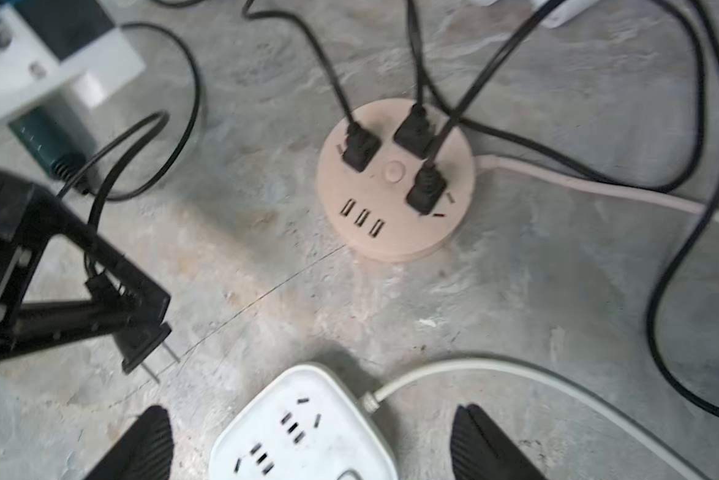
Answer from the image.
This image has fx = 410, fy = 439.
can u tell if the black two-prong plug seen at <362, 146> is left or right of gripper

right

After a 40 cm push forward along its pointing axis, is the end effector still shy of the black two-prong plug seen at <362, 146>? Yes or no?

No.

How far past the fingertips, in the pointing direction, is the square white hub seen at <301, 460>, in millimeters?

Roughly 93 mm.

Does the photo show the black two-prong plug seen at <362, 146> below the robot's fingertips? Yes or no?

No.

